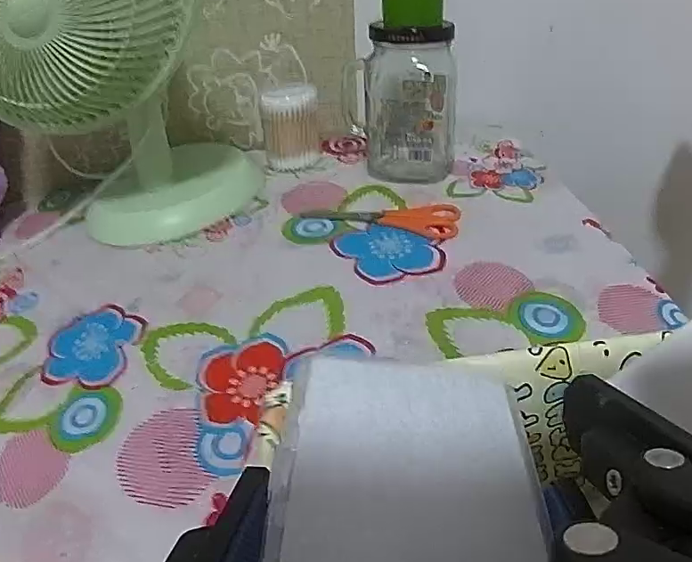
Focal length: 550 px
Q1. Camera distance of the frosted white lid near (401, 431)? Roughly is fine. Write numbers in words.
A1. eleven centimetres

Q2. Find the real distance, not the image one, between the flowered tablecloth near (187, 297) and the frosted white lid near (401, 431). Roughly is fine. Write numbers in words.
A2. twenty-nine centimetres

Q3. What's the extra depth of the cotton-swab tub near (289, 128) beyond the surface at (670, 530)? Roughly is fine. Write numbers in words.
A3. forty-four centimetres

